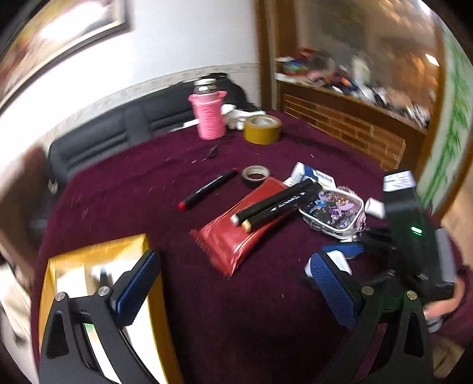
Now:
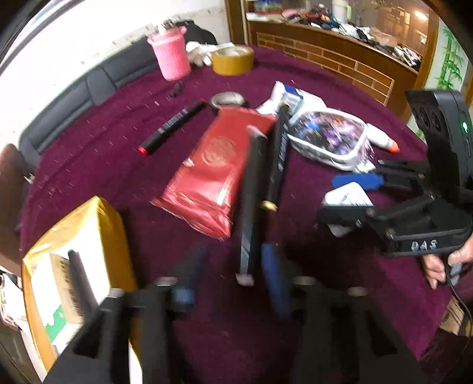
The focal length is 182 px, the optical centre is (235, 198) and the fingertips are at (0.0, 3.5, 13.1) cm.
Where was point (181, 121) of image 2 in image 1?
[216, 186]
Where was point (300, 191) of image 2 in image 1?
[304, 253]
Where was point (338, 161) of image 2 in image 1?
[337, 233]
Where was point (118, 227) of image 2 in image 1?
[156, 263]
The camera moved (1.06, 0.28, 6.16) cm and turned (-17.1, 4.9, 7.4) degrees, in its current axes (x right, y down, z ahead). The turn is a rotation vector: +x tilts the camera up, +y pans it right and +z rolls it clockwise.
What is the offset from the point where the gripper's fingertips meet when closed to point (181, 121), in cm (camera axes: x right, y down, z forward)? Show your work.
Match in image 1: (216, 186)
Lens distortion: too large to triangulate
Depth by eye ≈ 25.8 cm
Right of the camera ≈ -8.5 cm
Down from the camera ≈ -12.2 cm
Offset = (right, down, depth) − fingertips = (-8.5, -12.2, 25.8) − (0.0, 3.5, 13.1) = (-8.5, -15.7, 12.7) cm
Would closing now pinch that exact spot? no
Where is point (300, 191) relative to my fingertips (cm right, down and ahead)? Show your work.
Match in image 1: (304, 253)
Lens distortion: too large to triangulate
Depth by eye ≈ 18.8 cm
Right of the camera ≈ 7.0 cm
Down from the camera ≈ -0.8 cm
Offset = (right, down, depth) − fingertips = (7.0, -0.8, 18.8) − (0.0, 3.5, 13.1) = (7.0, -4.3, 5.7) cm
Would closing now pinch that exact spot? no
